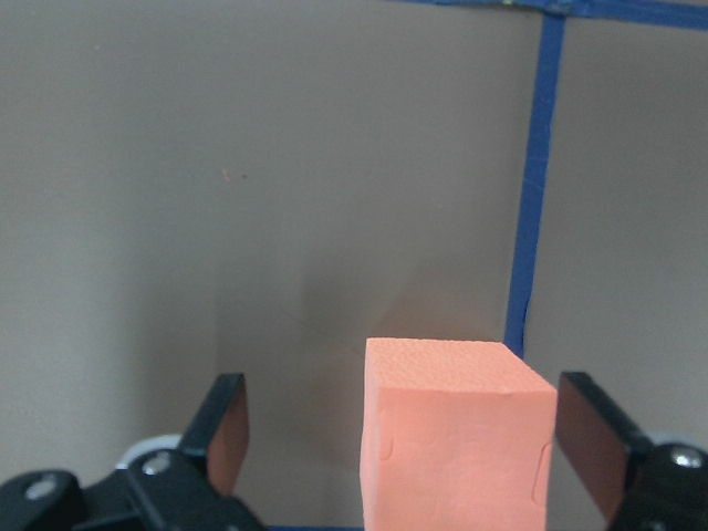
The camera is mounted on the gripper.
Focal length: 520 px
the orange block sideways distance from gripper: right 2.1 cm
EE-frame vertical error the orange block: down 1.4 cm
the orange block observed depth: 17.1 cm
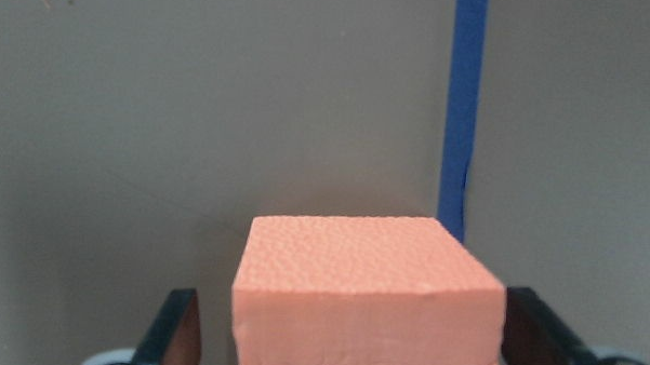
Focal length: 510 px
the orange block sideways distance from gripper: right 0.2 cm
the orange block observed depth: 11.0 cm
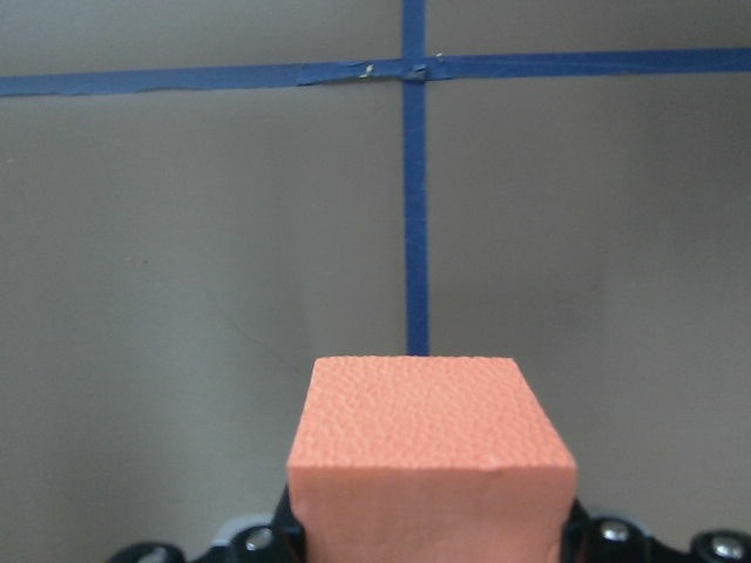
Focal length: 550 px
the orange block observed depth: 10.6 cm
